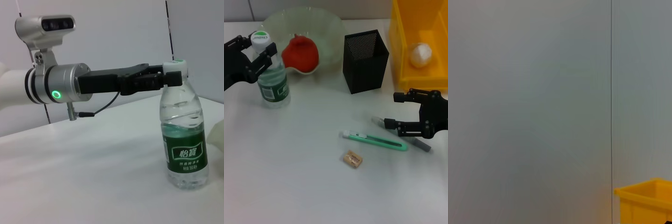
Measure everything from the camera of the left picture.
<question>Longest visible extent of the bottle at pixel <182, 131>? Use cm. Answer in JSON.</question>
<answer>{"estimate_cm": 17.7}</answer>
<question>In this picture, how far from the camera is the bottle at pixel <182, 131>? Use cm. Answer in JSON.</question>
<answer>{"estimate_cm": 38.7}</answer>
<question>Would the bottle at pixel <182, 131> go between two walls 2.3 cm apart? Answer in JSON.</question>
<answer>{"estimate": false}</answer>
